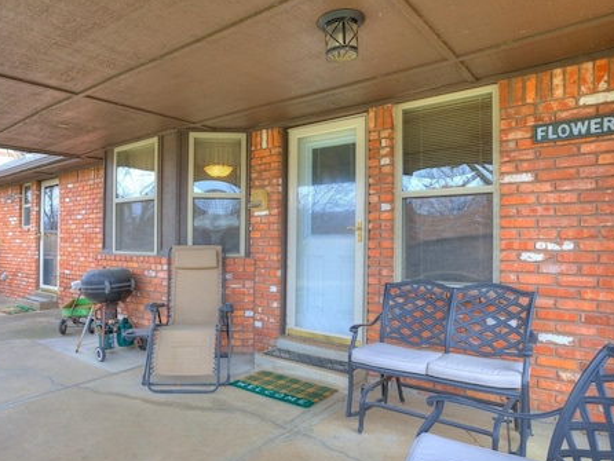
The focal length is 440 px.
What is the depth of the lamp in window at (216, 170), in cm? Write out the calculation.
Edges: (203, 168), (233, 172)
Physical span ≈ 32.8 cm
Apparent span = √((233 - 203)² + (172 - 168)²) = 30 px
Distance = focal length × physical span / apparent span = 440 × 32.8 / 30 = 481.1 cm
